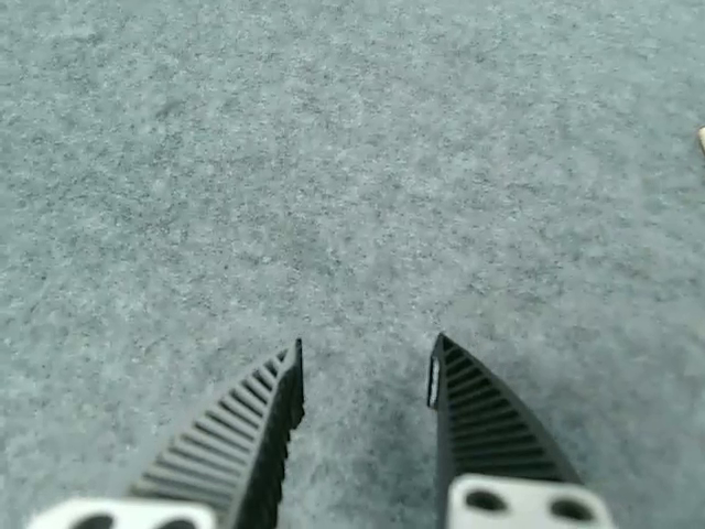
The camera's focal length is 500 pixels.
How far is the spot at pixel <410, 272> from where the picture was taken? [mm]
199
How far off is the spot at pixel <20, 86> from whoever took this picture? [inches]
9.9
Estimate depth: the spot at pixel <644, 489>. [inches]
6.3
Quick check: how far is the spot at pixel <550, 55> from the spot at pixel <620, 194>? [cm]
9.2
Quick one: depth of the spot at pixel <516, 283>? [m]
0.195
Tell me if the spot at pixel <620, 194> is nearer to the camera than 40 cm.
Yes
